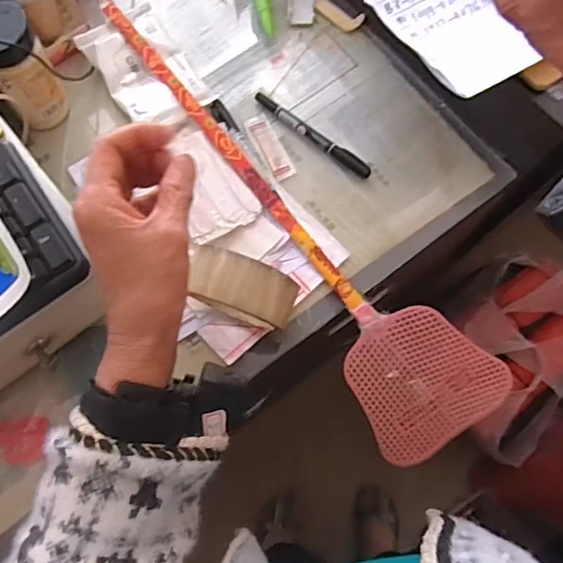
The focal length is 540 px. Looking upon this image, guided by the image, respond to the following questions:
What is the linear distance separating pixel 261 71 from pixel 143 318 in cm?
38.1

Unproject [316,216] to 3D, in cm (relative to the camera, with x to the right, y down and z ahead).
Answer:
(3.1, -6.1, 53.2)

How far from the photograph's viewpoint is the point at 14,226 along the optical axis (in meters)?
0.371

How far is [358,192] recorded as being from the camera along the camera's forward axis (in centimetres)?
54.5

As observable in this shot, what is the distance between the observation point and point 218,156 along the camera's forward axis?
20.77 inches

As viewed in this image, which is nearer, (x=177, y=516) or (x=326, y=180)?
(x=177, y=516)

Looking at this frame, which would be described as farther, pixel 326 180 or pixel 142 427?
pixel 326 180

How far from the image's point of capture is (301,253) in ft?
1.688

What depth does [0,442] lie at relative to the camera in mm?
439

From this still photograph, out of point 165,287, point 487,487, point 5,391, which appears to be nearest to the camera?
point 165,287

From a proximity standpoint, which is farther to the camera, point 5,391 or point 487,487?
point 487,487

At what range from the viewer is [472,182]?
548 millimetres

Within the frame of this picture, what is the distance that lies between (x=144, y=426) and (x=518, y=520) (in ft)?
3.648

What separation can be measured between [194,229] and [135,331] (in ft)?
0.730

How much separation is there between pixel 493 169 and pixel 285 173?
198 mm

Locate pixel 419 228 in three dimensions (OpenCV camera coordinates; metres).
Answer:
(0.127, -0.048, 0.533)

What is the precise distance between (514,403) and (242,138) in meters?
0.793

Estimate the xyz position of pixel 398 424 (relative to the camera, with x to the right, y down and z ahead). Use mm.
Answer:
(103, 131, 503)

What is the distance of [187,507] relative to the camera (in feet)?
1.123

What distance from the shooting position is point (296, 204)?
530 mm

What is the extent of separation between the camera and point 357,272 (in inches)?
20.38

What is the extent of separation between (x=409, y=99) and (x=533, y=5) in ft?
1.101

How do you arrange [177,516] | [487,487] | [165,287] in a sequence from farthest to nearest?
1. [487,487]
2. [177,516]
3. [165,287]
